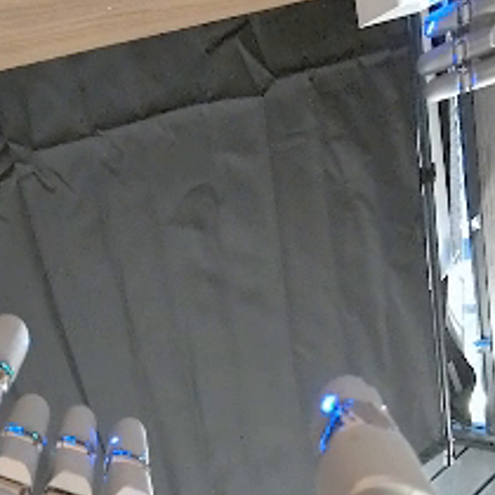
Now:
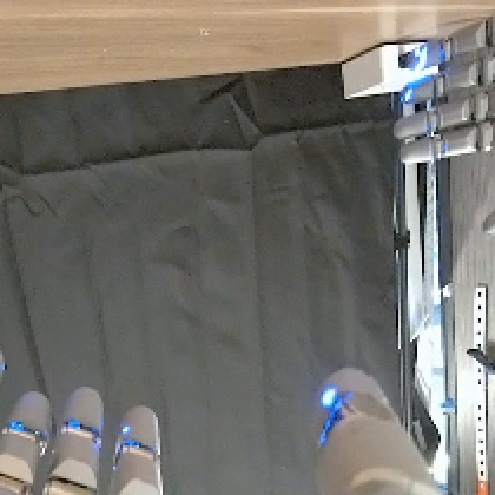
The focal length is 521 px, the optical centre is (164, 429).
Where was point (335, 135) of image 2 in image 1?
[351, 69]
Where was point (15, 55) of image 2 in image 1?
[18, 25]
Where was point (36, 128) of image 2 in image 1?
[43, 100]
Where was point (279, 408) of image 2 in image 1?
[308, 363]
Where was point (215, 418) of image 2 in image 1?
[245, 378]
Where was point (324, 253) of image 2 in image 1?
[345, 197]
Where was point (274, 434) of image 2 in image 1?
[305, 389]
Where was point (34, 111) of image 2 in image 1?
[39, 83]
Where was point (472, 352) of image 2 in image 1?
out of view
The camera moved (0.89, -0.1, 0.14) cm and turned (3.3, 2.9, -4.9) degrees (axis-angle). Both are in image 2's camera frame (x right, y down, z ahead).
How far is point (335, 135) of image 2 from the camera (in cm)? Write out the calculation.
Same point in image 1: (351, 69)
Lens distortion: small, but non-square pixels can throw off triangulation
Estimated depth: about 90.1 cm
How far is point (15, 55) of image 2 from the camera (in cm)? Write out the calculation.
Same point in image 1: (18, 25)
Lens distortion: small, but non-square pixels can throw off triangulation
Estimated depth: about 43.5 cm
